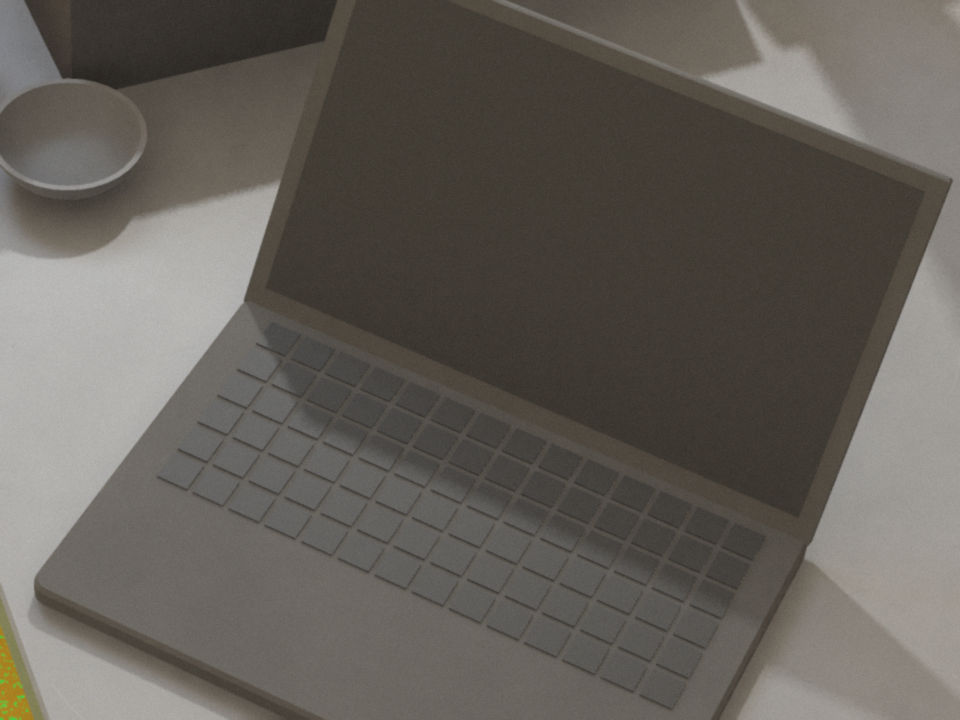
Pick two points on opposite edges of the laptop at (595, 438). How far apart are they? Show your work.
True size ≈ 30.2 cm
Edge pixels: (244, 299), (817, 527)
Size in pixels = √((817 - 244)² + (527 - 299)²) = 617 px
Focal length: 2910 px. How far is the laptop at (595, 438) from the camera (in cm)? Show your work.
Distance = focal length · true size / size in pixels = 2910 · 30.2 / 617 = 142.4 cm
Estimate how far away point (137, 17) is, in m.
1.502
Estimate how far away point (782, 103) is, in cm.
157.3
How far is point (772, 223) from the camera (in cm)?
133.5
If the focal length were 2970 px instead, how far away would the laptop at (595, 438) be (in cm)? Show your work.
Distance = focal length · true size / size in pixels = 2970 · 30.2 / 617 = 145.4 cm
